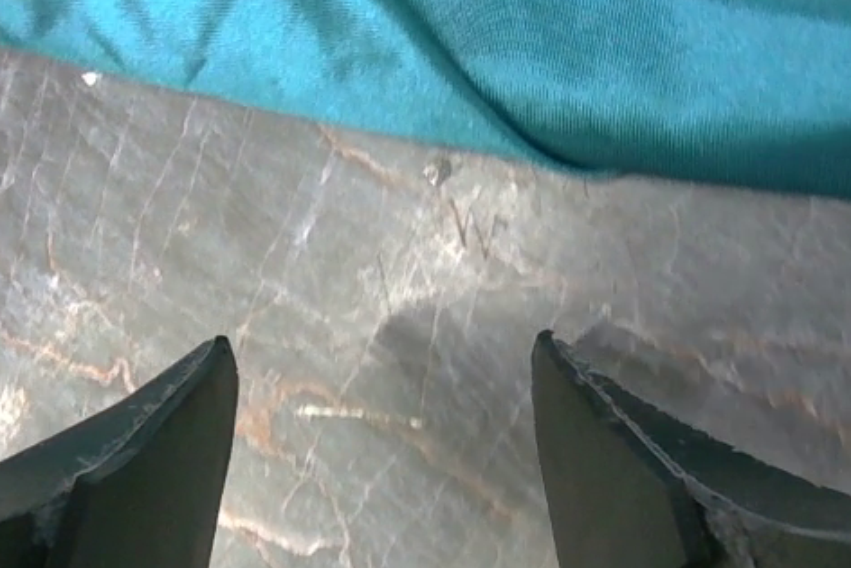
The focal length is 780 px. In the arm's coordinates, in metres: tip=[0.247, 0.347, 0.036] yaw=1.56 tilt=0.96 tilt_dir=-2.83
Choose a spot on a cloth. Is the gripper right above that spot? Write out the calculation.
Cloth: at (832, 13)
Where the gripper would land: (431, 343)
Error right in the picture ≈ 0.077 m
Error up in the picture ≈ 0.059 m
Picture right, in the arm's axes = (cos(yaw), sin(yaw)) = (cos(1.56), sin(1.56)) = (0.011, 1.000)
Picture up, in the arm's axes = (-sin(yaw), cos(yaw)) = (-1.000, 0.011)
Move = error right × picture right + error up × picture up = 0.077 × (0.011, 1.000) + 0.059 × (-1.000, 0.011) = (-0.058, 0.078) m
Target = tip + move = (0.247, 0.347) + (-0.058, 0.078) = (0.189, 0.425) m
Length of the move = √((-0.058)² + 0.078²) = 0.097 m
Lined up (within 0.02 m)? 0.097 ≥ 0.02, so no
